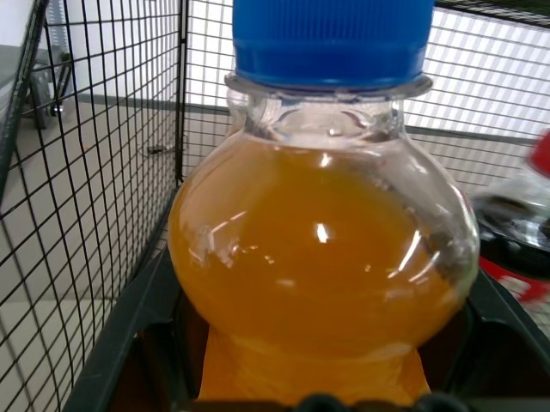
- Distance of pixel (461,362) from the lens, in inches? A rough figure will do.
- 3 inches or so.
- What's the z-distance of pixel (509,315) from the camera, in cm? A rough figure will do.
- Its depth is about 6 centimetres.
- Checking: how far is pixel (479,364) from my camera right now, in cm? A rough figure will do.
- 6 centimetres.
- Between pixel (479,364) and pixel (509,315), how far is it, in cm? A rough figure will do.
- Somewhere around 1 centimetre.
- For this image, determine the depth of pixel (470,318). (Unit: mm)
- Depth: 64 millimetres.
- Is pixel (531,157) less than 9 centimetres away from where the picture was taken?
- no
